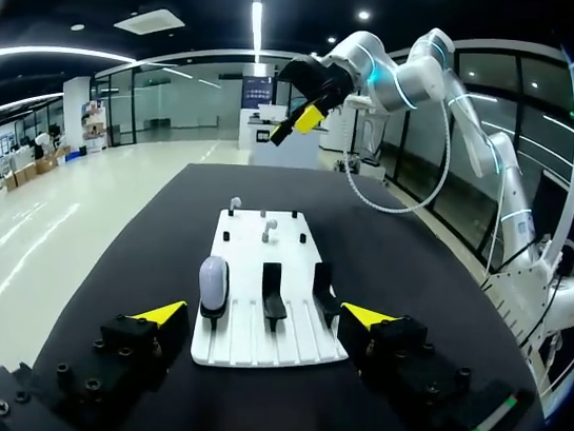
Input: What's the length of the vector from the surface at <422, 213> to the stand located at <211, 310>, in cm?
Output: 282.8 centimetres
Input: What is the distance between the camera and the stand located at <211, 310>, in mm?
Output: 183 millimetres
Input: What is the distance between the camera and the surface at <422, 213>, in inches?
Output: 94.1 inches
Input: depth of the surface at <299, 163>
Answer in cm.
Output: 266.0 centimetres
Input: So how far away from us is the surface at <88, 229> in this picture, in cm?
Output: 139.3 centimetres
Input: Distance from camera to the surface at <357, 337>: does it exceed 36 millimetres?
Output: Yes
